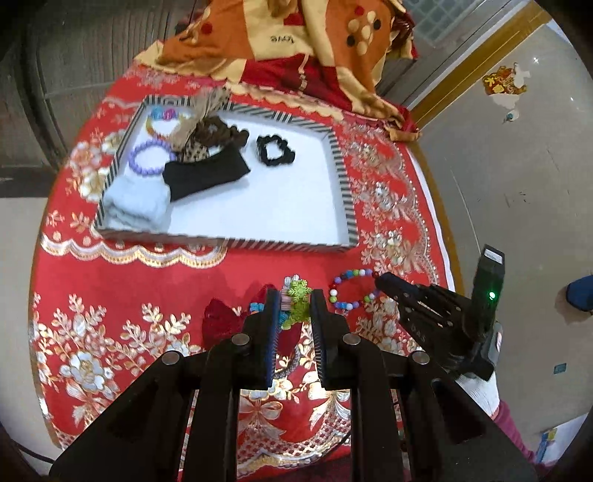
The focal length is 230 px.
| farther target (the dark red bow near (222, 319), the striped-rim tray near (345, 178)) | The striped-rim tray. |
| farther target (the pale folded cloth near (135, 204), the spot at pixel (317, 380)) | The spot at pixel (317, 380). |
| farther target (the black scrunchie near (275, 147), the spot at pixel (266, 398)) | The black scrunchie near (275, 147). |
| farther target (the spot at pixel (246, 141), the red embroidered tablecloth near (148, 282)) | The spot at pixel (246, 141). |
